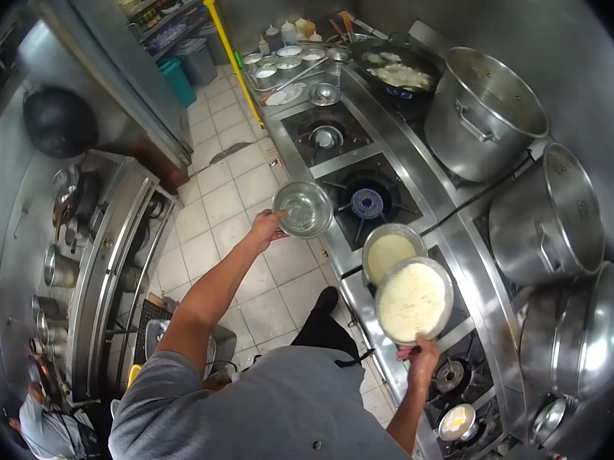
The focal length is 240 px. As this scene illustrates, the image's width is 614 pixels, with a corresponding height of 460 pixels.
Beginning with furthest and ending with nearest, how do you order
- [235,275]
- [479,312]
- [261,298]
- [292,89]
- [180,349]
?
[261,298] > [292,89] > [479,312] > [235,275] > [180,349]

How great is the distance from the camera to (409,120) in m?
0.731

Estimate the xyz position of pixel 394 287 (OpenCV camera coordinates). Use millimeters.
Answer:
(199, 131, 499)

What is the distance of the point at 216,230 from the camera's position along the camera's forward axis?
1.701 m

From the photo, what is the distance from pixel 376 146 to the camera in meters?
0.882

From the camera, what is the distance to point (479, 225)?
606mm

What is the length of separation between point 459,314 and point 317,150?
809 mm

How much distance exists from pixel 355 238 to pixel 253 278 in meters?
0.936

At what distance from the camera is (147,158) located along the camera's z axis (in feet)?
4.623

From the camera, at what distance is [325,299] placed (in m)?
1.370

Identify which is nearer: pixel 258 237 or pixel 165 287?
pixel 258 237

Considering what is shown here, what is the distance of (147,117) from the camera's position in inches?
50.52

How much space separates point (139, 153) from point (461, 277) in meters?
2.014

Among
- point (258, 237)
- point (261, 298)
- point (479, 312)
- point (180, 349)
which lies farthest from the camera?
point (261, 298)

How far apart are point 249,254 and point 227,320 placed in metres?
1.193

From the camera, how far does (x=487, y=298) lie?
0.637 meters

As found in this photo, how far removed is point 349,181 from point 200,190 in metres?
1.443

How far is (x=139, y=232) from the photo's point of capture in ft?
5.688

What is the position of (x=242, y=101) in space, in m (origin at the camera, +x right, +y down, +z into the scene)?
(-0.636, -1.285, 2.046)

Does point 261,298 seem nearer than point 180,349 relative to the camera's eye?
No

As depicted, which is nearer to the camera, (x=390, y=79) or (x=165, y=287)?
(x=390, y=79)

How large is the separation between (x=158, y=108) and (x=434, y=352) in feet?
7.027

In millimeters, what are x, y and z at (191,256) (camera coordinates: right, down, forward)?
(-892, 205, 1660)
